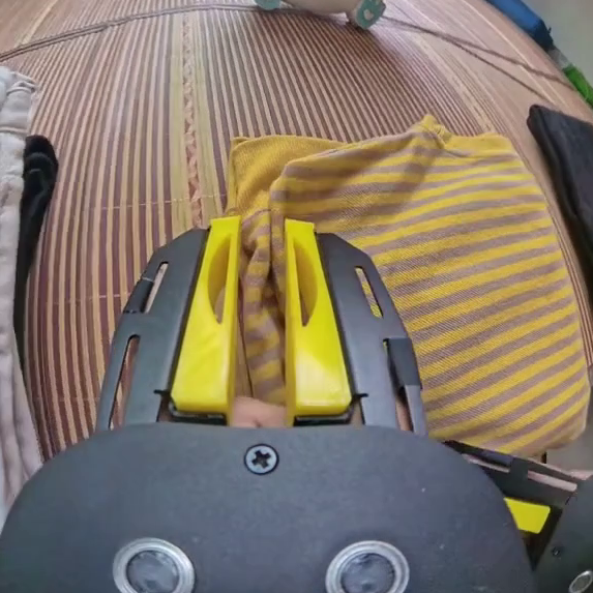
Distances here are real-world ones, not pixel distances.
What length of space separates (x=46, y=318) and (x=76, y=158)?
143mm

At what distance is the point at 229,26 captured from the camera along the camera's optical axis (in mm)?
271

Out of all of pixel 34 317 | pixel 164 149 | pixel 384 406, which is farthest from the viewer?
pixel 164 149

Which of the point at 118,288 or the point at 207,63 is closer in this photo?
the point at 118,288

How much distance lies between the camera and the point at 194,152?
0.711 ft

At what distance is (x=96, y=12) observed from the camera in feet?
0.813

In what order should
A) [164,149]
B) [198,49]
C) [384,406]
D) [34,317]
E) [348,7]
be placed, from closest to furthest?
1. [384,406]
2. [34,317]
3. [164,149]
4. [198,49]
5. [348,7]

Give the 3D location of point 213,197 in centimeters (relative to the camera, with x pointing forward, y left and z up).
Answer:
(21.3, 6.5, 7.7)

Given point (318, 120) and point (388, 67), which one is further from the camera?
point (388, 67)

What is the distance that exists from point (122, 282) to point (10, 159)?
0.114 m

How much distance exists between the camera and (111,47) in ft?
0.756

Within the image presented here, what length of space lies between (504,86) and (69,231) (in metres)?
0.716

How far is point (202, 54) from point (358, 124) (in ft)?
0.664

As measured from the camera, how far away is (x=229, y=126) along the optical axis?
0.231m

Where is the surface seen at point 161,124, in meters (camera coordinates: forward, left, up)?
(0.215, 0.122, 0.153)

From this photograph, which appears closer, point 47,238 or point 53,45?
point 47,238

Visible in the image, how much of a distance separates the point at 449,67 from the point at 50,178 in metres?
0.584

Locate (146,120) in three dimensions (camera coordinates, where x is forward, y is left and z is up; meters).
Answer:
(0.213, 0.139, 0.159)

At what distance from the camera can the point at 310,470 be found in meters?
0.052

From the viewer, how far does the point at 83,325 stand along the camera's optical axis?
17.0 cm

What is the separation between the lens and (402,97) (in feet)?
0.985

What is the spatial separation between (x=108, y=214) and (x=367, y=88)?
320 millimetres

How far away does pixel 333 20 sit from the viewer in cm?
33.4
